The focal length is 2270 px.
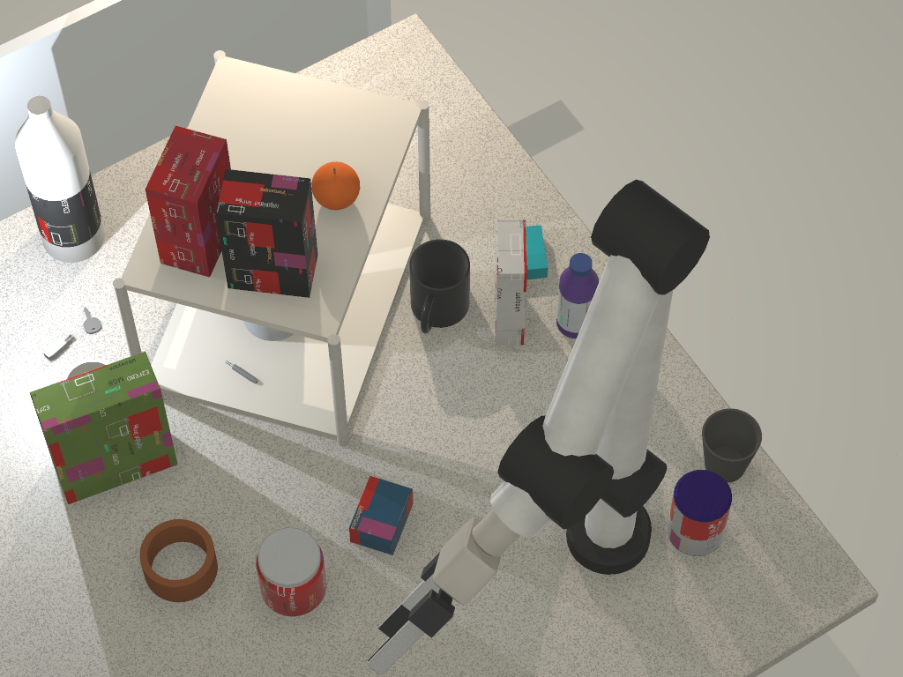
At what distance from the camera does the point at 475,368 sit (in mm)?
3094

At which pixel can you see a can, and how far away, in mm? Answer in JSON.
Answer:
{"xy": [699, 512], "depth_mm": 2861}

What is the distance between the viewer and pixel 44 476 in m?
3.010

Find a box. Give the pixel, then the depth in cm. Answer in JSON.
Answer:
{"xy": [188, 200], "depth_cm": 270.7}

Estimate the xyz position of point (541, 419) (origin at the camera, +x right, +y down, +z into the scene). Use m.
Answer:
(0.094, 0.085, 2.387)

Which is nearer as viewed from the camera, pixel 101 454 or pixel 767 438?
pixel 101 454

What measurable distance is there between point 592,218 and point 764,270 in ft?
1.022

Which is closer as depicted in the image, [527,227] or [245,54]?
[527,227]

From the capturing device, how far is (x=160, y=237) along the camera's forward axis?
110.35 inches

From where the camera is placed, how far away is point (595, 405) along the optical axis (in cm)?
235.0

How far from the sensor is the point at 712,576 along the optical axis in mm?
2936

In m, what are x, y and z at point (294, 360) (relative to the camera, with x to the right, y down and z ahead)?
(-0.214, 0.031, 3.085)

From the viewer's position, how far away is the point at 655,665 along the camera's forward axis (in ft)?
9.430

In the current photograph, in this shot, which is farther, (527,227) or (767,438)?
(767,438)

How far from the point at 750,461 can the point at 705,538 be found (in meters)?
0.134

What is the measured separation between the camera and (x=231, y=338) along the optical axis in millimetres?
3103

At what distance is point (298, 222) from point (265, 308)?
0.586ft

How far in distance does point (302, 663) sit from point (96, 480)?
36.7 centimetres

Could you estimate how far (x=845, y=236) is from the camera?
392.5 cm
